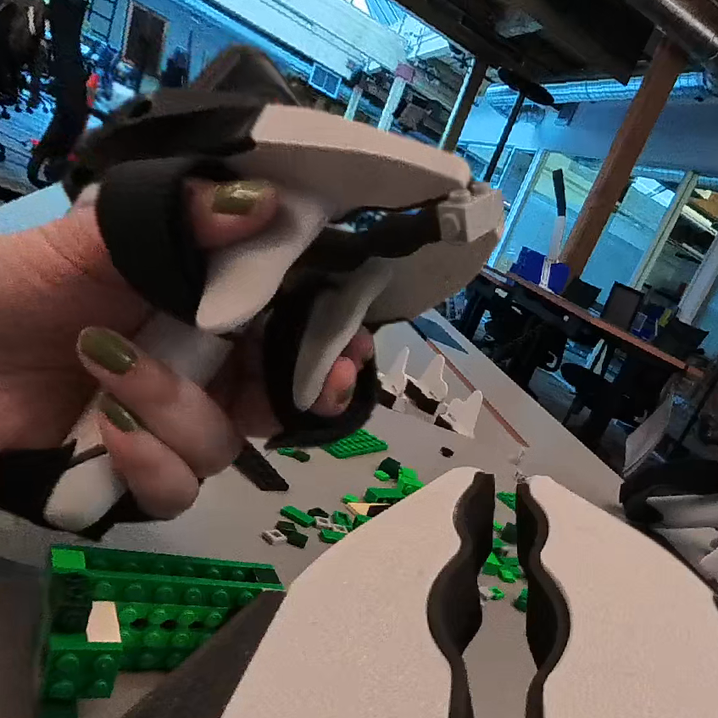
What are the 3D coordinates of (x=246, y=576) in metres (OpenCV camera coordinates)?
(-0.036, 0.074, 0.227)

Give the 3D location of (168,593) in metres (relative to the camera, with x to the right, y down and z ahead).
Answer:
(-0.054, 0.071, 0.204)

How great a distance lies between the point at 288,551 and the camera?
315 millimetres

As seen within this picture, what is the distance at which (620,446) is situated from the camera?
4557 mm

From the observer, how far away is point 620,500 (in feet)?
1.91

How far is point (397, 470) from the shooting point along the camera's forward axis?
453mm

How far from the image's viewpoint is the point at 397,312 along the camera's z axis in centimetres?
21.7

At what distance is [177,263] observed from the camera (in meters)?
0.19

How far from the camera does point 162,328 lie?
22.1cm

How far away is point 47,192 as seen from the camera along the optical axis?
104.5cm

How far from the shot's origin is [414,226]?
0.20 meters
